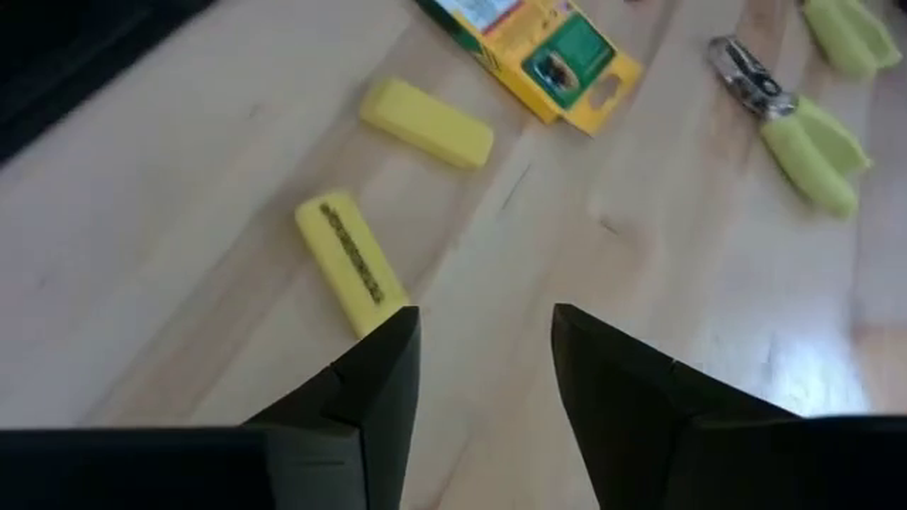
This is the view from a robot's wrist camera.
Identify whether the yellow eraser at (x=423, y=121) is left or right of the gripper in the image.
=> left
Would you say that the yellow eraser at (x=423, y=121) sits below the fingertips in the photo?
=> no
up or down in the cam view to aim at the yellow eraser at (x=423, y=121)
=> up
